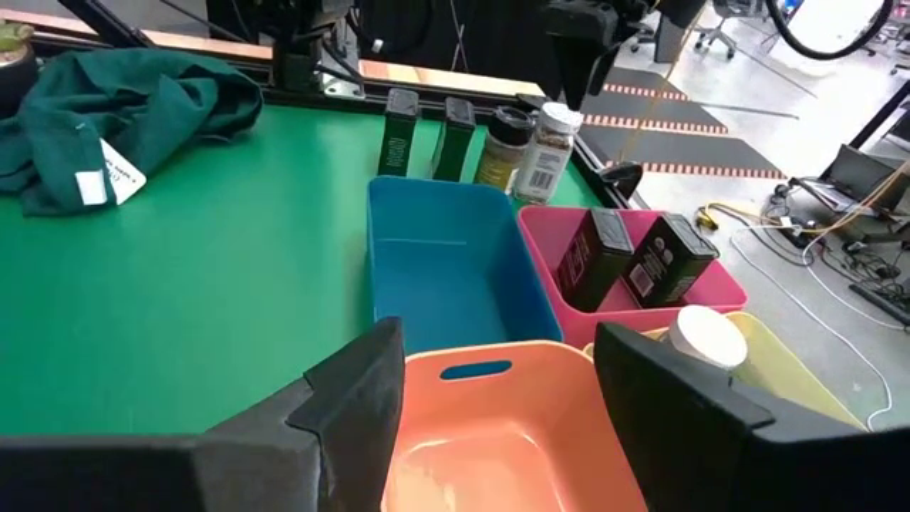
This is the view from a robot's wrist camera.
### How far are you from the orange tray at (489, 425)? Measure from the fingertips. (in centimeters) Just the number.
23.5

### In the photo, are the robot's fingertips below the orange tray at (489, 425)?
no

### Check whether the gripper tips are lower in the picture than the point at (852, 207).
yes

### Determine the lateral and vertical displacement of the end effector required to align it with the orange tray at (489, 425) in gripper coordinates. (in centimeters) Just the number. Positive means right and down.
(0.8, 16.7)

